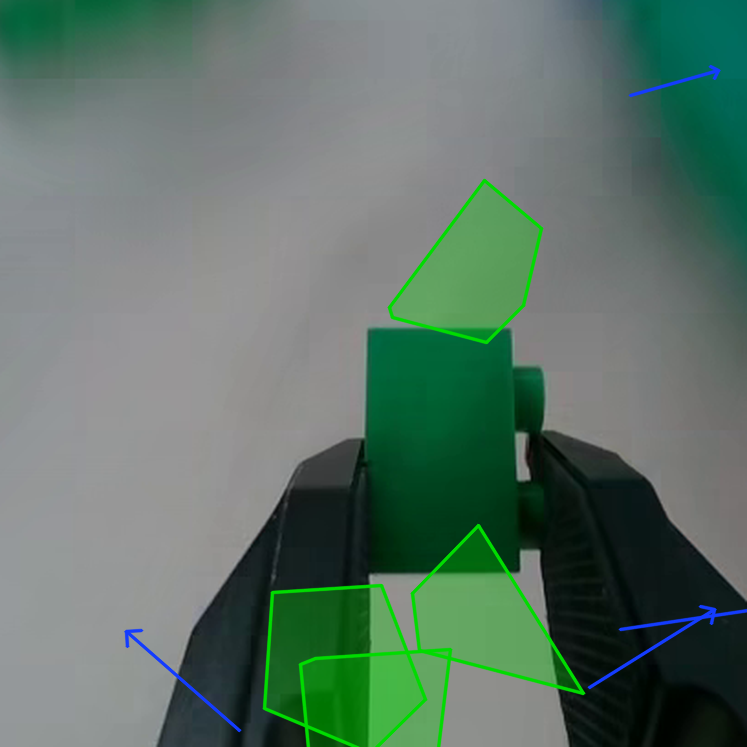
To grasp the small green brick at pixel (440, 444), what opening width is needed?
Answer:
0.8 inches.
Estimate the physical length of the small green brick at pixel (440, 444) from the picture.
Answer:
1.2 inches.
